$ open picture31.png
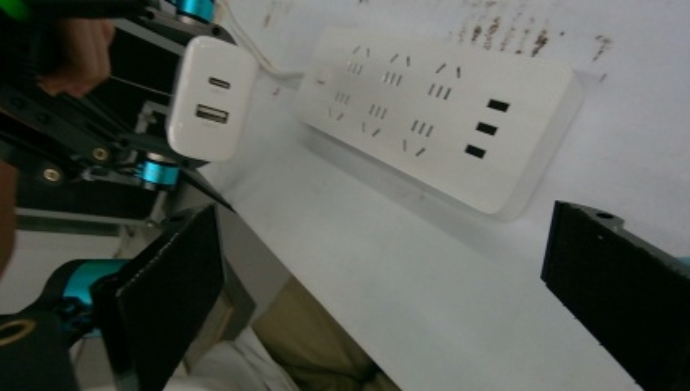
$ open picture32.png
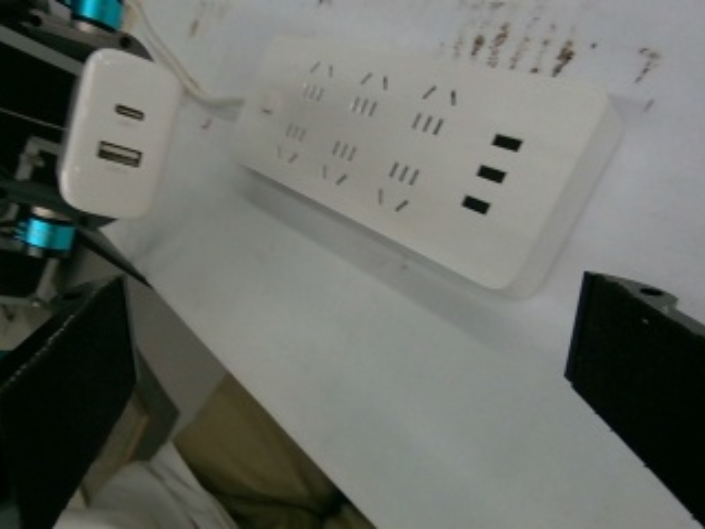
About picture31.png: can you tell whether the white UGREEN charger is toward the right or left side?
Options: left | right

left

